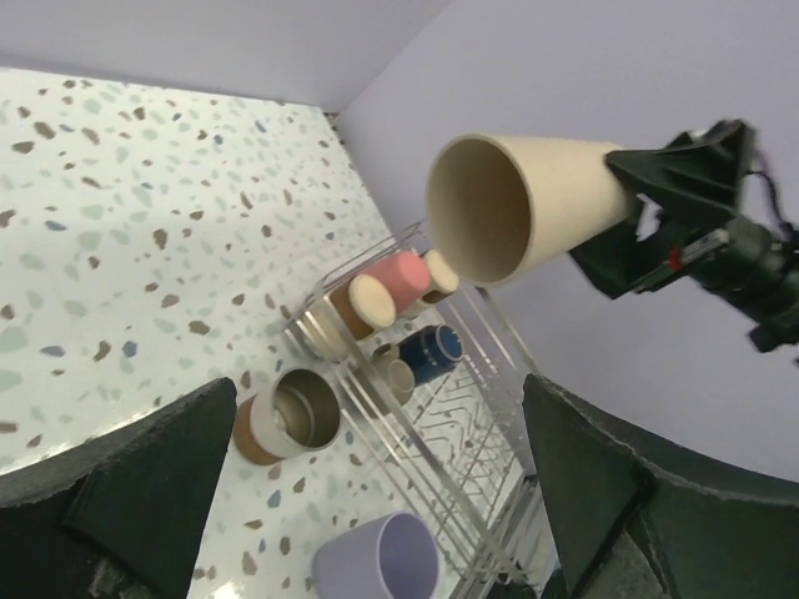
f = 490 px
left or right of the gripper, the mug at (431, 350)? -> right
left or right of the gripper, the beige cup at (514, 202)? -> right
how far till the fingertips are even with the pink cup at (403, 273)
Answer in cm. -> 31.7 cm
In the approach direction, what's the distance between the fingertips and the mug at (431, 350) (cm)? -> 27.1 cm
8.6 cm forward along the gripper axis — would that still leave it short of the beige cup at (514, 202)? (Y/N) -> Y
